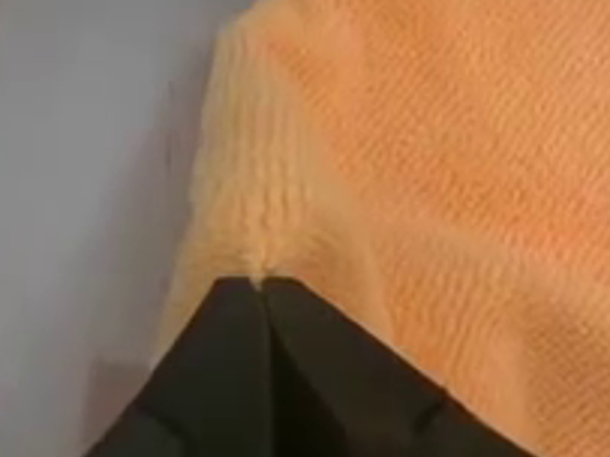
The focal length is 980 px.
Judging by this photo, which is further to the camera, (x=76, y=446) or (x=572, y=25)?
(x=572, y=25)

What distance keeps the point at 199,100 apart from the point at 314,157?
32 mm

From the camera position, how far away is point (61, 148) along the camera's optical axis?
0.608 ft

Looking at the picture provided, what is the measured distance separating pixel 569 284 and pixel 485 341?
1.9cm

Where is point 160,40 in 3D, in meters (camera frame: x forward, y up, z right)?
(0.195, 0.038, -0.030)

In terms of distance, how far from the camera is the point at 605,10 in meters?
0.209

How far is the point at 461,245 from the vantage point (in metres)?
0.187

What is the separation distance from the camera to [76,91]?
0.619 ft

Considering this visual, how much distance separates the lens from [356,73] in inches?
7.66

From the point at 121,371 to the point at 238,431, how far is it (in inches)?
4.33

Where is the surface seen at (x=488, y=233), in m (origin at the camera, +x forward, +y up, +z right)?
(0.190, 0.000, 0.033)

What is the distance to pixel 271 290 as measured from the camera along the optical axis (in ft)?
0.335

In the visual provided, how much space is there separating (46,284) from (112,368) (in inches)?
0.78

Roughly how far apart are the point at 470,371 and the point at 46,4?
0.108 metres

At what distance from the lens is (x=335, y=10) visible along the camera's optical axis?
197 mm

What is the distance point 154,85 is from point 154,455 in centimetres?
13.5

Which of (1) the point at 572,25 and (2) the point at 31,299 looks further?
(1) the point at 572,25

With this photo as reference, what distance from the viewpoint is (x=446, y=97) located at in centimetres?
19.7

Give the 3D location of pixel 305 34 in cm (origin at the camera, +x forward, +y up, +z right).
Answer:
(19.3, 3.8, 0.0)

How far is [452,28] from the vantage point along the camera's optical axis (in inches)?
7.93
